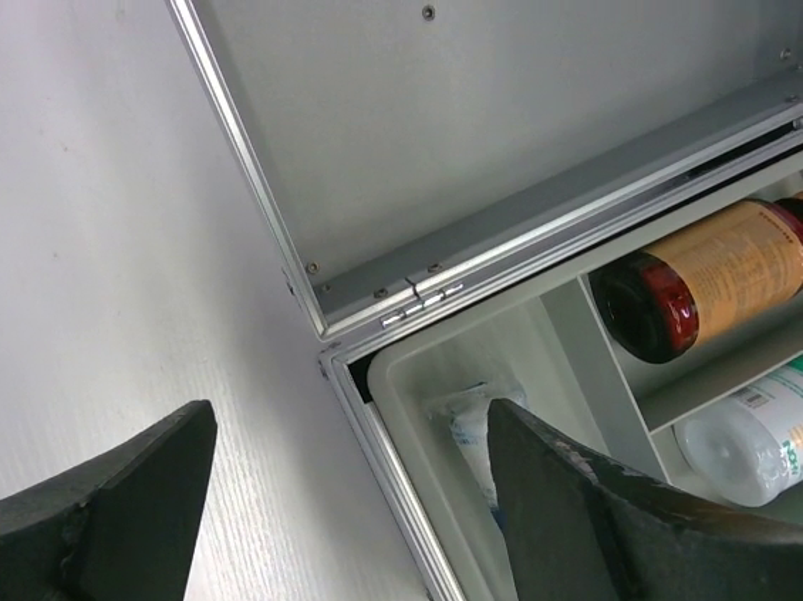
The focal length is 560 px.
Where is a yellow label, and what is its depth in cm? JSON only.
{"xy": [738, 259], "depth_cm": 20.1}
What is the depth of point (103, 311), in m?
0.292
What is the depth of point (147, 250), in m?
0.295
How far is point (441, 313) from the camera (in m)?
0.194
